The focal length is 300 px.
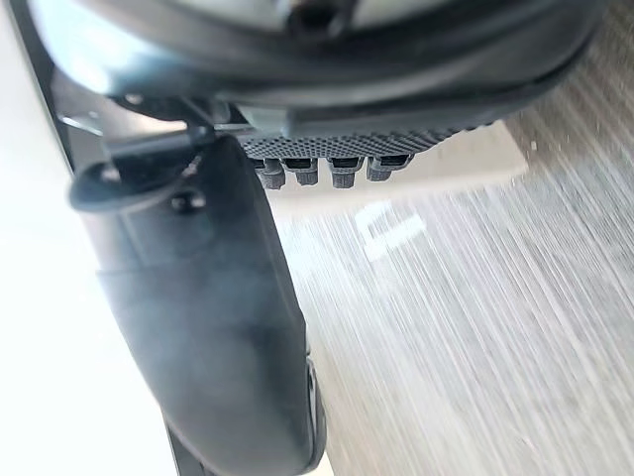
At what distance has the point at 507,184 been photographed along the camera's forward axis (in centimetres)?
63.4

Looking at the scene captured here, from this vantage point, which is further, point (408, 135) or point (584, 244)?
point (584, 244)

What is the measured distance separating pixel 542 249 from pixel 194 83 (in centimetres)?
72.7

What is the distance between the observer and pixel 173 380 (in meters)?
0.057

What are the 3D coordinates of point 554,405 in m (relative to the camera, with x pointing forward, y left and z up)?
(0.641, -0.503, -0.349)

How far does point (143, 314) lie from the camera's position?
5.2 cm

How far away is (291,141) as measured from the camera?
2.97 inches

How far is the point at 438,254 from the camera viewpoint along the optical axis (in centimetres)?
81.3

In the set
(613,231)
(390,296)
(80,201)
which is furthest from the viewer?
(390,296)

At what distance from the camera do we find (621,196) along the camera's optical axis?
487 mm

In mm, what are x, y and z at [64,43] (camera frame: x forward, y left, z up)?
(47, 41, 32)

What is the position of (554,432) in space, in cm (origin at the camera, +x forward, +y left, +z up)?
(65.1, -51.3, -41.7)

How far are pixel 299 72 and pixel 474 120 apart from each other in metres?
0.037

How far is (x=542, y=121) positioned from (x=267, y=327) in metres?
0.698

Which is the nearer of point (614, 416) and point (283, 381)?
point (283, 381)

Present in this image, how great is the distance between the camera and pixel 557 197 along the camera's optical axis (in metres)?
0.566

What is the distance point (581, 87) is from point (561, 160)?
0.395ft

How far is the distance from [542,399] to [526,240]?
358 millimetres

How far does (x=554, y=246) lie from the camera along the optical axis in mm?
585

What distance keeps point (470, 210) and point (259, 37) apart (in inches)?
30.11

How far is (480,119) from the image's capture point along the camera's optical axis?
0.062 metres

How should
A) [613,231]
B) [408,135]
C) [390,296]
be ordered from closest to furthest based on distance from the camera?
[408,135] < [613,231] < [390,296]

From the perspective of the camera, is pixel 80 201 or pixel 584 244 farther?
pixel 584 244
